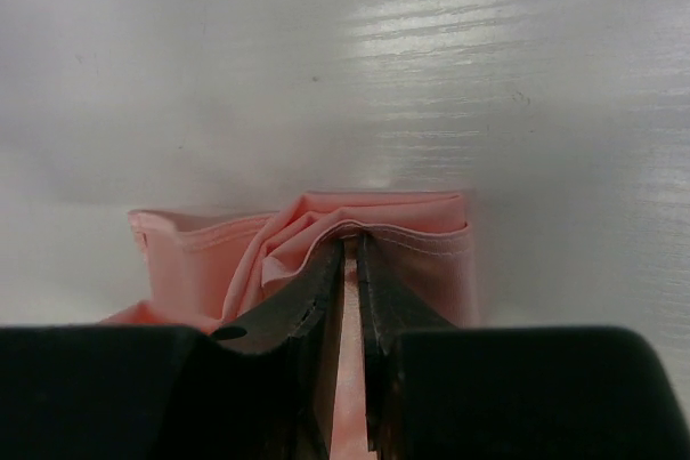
lateral move to align with the cloth at <213, 266>:
Left: 0.057 m
the cloth at <213, 266> depth estimate:
0.184 m
